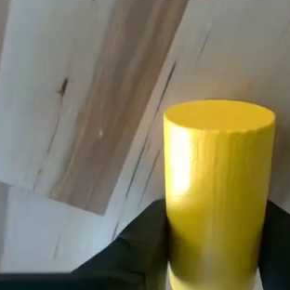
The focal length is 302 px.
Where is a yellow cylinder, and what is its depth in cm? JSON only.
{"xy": [218, 180], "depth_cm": 7.4}
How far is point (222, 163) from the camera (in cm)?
7.3
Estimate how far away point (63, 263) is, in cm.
12.8
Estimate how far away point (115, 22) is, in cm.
8.8
